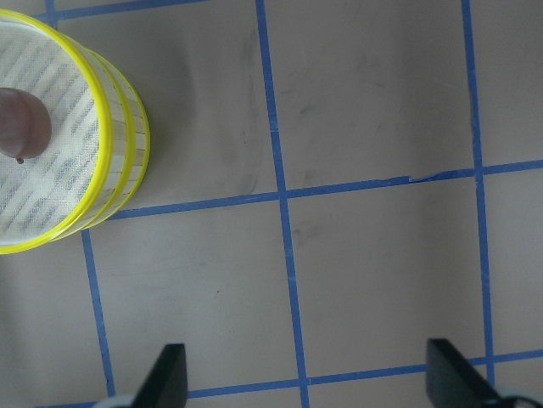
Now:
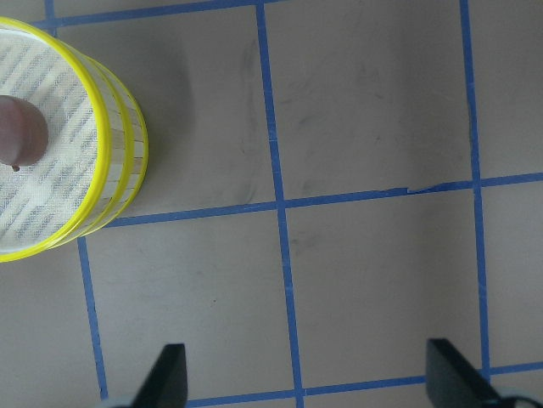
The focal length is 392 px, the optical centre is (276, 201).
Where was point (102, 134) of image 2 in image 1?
[103, 126]
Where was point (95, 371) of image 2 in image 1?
[101, 362]
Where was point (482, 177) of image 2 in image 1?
[484, 165]
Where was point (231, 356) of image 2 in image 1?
[235, 346]
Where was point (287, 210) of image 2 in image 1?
[289, 200]
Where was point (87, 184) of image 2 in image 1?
[90, 176]
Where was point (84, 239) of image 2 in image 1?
[88, 231]
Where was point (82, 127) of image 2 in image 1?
[84, 119]
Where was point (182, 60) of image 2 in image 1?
[183, 52]
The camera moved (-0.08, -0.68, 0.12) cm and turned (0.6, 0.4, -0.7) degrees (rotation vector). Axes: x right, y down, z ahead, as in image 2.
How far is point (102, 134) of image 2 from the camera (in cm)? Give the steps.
Match in image 1: (103, 126)
Lens distortion: small
With the camera's turn undone = (103, 126) rotated by (-0.6, -0.4, 0.7) degrees = (101, 128)
Parallax in y = 128 − 134 = -6 px, too small to triangulate
Depth ≈ 34.0 cm
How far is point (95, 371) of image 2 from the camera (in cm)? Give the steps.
Match in image 1: (101, 362)
Lens distortion: small
With the camera's turn undone = (101, 362) rotated by (-0.6, -0.4, 0.7) degrees = (95, 365)
Parallax in y = 365 − 371 = -6 px, too small to triangulate
Depth ≈ 48.6 cm
